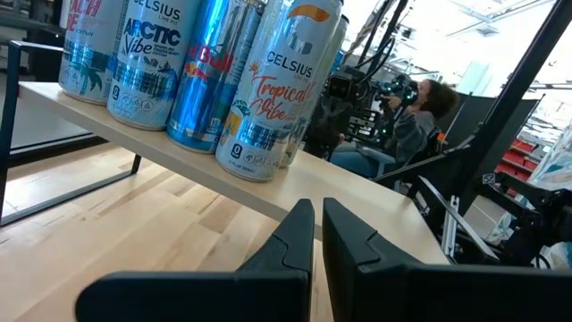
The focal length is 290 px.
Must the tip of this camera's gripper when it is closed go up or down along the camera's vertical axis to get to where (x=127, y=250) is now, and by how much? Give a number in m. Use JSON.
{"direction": "down", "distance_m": 0.079}

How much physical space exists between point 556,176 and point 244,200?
9.250 ft

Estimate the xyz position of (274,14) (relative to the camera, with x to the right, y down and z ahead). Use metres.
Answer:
(-0.009, -0.106, 0.205)

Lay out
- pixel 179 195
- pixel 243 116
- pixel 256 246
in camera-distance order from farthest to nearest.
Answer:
1. pixel 179 195
2. pixel 256 246
3. pixel 243 116

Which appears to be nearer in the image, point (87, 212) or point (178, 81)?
point (178, 81)

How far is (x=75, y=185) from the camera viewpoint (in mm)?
388

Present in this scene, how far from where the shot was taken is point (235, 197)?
0.759 ft

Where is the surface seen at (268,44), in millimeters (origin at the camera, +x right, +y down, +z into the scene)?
(-14, -86, 209)

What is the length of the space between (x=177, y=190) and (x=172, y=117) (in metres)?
0.252

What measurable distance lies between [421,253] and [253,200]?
151 millimetres

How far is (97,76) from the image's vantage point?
0.253 meters

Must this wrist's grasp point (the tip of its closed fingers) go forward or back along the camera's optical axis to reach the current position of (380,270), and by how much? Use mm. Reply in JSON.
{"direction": "back", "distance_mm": 54}

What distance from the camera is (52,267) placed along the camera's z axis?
0.269 meters

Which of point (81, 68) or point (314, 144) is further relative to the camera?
point (314, 144)

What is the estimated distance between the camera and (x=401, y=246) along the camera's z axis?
24.5 centimetres

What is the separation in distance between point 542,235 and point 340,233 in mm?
912

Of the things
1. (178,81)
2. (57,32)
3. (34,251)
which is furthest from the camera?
(57,32)

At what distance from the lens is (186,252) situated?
1.162 feet

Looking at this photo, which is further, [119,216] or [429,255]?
[119,216]

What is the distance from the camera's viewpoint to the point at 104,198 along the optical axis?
1.272ft

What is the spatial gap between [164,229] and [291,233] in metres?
0.350

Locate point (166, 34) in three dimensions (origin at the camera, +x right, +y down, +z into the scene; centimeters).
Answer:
(-9.6, -10.2, 22.8)

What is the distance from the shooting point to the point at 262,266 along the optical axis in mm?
60

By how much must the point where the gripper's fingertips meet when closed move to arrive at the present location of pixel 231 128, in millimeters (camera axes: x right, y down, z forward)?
(-56, -47, 124)

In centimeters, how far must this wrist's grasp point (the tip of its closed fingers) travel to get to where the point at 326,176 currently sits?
24.1

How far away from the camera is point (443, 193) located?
2.413 ft

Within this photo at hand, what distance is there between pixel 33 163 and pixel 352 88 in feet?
1.799
